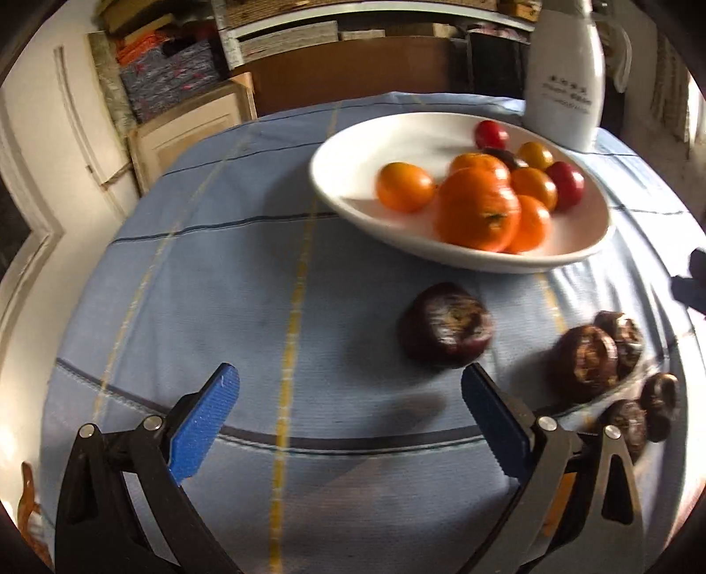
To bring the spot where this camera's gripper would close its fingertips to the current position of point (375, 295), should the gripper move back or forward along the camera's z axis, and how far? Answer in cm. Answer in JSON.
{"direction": "forward", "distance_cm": 2.6}

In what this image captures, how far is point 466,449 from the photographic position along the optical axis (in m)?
0.098

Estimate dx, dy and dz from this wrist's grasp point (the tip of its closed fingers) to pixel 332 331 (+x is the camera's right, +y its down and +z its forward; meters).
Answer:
(-0.009, -0.013, 0.016)

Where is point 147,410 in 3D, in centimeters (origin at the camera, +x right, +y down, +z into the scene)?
(-12.7, 7.6, 12.4)

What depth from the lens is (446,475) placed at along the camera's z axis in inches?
3.64

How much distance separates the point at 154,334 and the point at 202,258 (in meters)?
0.075

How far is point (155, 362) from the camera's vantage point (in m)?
0.145

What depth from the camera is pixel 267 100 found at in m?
0.861

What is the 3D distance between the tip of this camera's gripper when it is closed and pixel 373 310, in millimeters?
34

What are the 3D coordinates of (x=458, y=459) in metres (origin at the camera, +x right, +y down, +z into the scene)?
(0.048, 0.074, 0.096)

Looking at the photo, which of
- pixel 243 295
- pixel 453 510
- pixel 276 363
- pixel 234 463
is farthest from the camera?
pixel 243 295

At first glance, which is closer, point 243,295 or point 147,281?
point 243,295

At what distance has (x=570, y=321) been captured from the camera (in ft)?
0.406

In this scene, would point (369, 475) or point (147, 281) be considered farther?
point (147, 281)

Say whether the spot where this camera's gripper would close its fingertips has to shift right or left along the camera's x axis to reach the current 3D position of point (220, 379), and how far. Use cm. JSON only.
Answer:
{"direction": "left", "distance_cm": 5.0}

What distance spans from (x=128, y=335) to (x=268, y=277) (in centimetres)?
13.1

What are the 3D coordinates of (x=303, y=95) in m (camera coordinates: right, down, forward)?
(-0.179, -0.769, 0.861)

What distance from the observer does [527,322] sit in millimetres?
130

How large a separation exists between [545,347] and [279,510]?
158 mm

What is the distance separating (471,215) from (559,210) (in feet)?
0.439

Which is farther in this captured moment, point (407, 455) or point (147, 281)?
point (147, 281)

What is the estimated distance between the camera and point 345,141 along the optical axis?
0.768ft

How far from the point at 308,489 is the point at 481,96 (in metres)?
0.676

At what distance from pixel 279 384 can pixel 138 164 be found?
1.376m

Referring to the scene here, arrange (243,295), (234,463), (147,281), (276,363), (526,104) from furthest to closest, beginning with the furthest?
1. (526,104)
2. (147,281)
3. (243,295)
4. (276,363)
5. (234,463)

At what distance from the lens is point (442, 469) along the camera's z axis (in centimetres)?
9.5

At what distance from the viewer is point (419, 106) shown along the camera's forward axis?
1.265 ft
